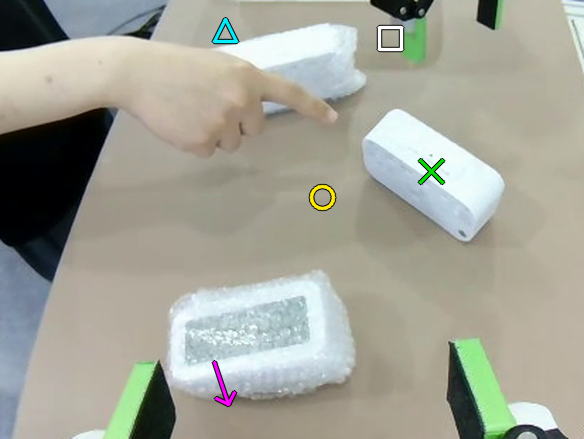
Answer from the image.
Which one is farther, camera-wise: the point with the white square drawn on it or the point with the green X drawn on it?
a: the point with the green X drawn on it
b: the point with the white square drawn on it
b: the point with the white square drawn on it
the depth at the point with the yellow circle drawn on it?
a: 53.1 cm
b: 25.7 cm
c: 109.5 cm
a: 53.1 cm
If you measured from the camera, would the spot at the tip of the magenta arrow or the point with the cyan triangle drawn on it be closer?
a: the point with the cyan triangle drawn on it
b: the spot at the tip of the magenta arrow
b: the spot at the tip of the magenta arrow
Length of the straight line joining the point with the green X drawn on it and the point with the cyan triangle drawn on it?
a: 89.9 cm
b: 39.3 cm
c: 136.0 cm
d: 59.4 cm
b: 39.3 cm
